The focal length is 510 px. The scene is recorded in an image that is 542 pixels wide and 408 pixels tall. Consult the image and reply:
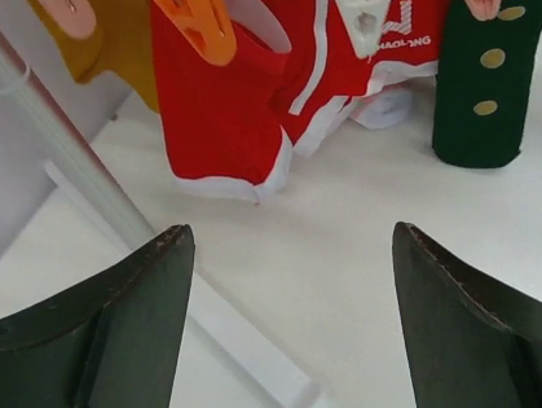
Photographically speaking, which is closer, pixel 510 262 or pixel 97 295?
pixel 97 295

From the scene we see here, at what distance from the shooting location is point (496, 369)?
0.242 ft

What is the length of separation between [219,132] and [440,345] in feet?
0.901

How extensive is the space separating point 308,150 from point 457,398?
378mm

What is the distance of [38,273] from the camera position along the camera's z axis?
52.4 cm

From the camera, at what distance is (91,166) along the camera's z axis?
33.9 centimetres

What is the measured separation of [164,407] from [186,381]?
327mm

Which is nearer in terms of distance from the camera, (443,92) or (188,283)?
(188,283)

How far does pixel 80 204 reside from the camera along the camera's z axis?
54.5cm

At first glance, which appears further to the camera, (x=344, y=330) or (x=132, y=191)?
(x=132, y=191)

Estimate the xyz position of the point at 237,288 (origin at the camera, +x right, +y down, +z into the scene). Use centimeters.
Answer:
(-3.2, 7.6, 46.9)

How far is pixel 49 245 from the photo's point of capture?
53.8cm

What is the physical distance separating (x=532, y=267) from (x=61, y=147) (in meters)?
0.380

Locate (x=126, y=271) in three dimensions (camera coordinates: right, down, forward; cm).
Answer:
(-3.1, 1.4, 11.0)

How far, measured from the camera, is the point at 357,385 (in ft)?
1.343

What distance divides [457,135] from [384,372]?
0.218 m

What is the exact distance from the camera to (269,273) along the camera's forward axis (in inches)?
18.50

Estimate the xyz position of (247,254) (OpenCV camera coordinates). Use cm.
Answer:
(-2.3, 4.7, 48.4)

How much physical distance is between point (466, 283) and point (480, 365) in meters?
0.021

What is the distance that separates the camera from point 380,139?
0.518 m

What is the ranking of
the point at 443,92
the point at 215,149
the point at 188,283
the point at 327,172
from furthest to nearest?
the point at 327,172
the point at 443,92
the point at 215,149
the point at 188,283

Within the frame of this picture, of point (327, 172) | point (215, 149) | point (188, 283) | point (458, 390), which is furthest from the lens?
point (327, 172)

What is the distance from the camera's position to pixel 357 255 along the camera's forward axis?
46.3 cm
